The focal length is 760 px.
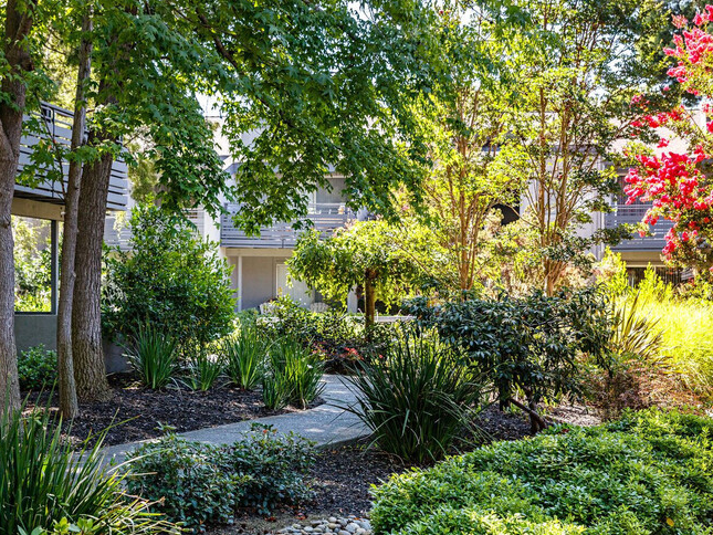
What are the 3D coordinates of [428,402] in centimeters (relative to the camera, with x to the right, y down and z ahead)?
(58, 108, 603)

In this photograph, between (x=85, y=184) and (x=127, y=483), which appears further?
(x=85, y=184)

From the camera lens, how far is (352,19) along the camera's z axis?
7248mm

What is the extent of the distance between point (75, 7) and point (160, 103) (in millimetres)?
1543

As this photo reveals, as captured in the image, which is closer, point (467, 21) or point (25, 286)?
point (467, 21)

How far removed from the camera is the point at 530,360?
6.57 metres

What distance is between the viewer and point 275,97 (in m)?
6.80

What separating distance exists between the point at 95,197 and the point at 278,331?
5561mm

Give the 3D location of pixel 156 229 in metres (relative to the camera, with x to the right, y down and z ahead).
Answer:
(-2.91, -0.55, 11.45)

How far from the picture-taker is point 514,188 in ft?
40.7

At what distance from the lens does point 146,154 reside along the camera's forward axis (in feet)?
21.7

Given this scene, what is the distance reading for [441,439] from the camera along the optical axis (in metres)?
6.00

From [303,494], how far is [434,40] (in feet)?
15.0

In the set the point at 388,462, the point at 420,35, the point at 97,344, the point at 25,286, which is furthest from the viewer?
the point at 25,286

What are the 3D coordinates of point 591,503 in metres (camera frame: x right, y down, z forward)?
(1.28, 1.28, 4.02)

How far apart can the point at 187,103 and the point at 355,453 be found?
314cm

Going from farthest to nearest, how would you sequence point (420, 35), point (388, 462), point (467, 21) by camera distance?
point (467, 21), point (420, 35), point (388, 462)

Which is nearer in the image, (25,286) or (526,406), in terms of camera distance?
(526,406)

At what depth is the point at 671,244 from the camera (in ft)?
35.4

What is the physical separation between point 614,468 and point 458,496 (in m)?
1.15

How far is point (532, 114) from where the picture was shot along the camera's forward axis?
12174 mm

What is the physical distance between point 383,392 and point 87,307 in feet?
13.1

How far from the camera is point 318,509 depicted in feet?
16.5
